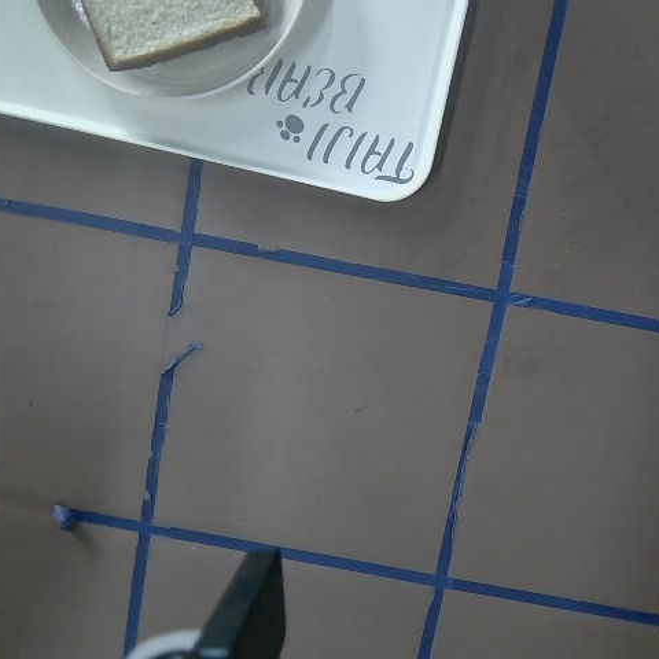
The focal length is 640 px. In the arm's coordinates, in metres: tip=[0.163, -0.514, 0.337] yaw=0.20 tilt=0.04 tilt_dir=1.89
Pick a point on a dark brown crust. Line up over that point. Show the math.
Dark brown crust: pixel (137, 62)
Where the gripper would land: (444, 370)
Offset right in the image: about -0.207 m
Offset up in the image: about 0.227 m
Image right, in the arm's axes = (cos(yaw), sin(yaw)) = (cos(0.20), sin(0.20)) = (0.980, 0.199)
Image up, in the arm's axes = (-sin(yaw), cos(yaw)) = (-0.199, 0.980)
Move = offset right * image right + offset up * image up = -0.207 * (0.980, 0.199) + 0.227 * (-0.199, 0.980) = (-0.248, 0.181) m
Goal = tip + move = (0.163, -0.514) + (-0.248, 0.181) = (-0.085, -0.333) m
Distance to move = sqrt((-0.248)^2 + 0.181^2) = 0.307 m
Lined up before moving (within 0.02 m)? 0.307 >= 0.02, so no
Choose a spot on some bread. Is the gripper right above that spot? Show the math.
Bread: pixel (140, 33)
Where the gripper would land: (444, 370)
Offset right in the image: about -0.203 m
Offset up in the image: about 0.244 m
Image right, in the arm's axes = (cos(yaw), sin(yaw)) = (cos(0.20), sin(0.20)) = (0.980, 0.199)
Image up, in the arm's axes = (-sin(yaw), cos(yaw)) = (-0.199, 0.980)
Move = offset right * image right + offset up * image up = -0.203 * (0.980, 0.199) + 0.244 * (-0.199, 0.980) = (-0.247, 0.199) m
Goal = tip + move = (0.163, -0.514) + (-0.247, 0.199) = (-0.084, -0.315) m
Distance to move = sqrt((-0.247)^2 + 0.199^2) = 0.317 m
Lined up (within 0.02 m)? 0.317 >= 0.02, so no
